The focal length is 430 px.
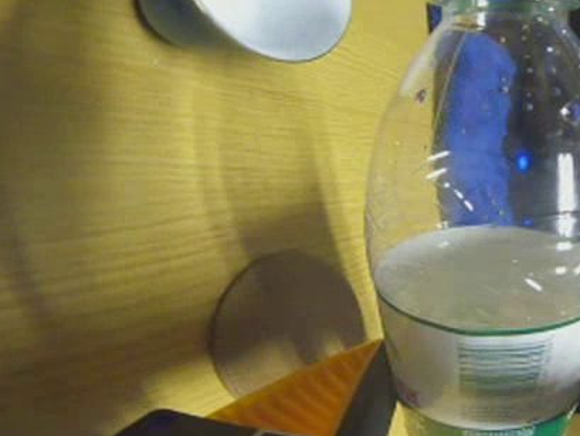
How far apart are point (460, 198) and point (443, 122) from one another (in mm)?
19

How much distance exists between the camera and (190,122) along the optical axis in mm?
157

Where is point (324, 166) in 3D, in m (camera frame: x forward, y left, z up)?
(0.217, -0.017, 0.029)

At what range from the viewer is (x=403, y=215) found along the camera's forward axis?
0.10m

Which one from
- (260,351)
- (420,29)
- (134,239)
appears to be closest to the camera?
(134,239)

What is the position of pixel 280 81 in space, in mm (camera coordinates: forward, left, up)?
(194, 9, 70)

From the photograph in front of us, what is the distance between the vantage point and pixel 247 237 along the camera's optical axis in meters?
0.18

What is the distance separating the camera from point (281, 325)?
0.18 metres

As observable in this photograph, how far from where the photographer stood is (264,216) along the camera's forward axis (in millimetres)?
185

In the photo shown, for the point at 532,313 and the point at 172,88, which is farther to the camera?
the point at 172,88

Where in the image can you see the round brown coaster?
(285, 323)

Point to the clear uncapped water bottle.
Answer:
(495, 226)

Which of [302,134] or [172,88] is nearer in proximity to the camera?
[172,88]

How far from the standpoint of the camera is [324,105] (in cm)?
21.9

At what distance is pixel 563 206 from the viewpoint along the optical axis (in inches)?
2.96

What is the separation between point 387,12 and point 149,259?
0.832ft

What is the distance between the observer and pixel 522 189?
0.08 meters

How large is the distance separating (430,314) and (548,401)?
0.05 metres

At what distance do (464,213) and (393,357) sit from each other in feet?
0.19
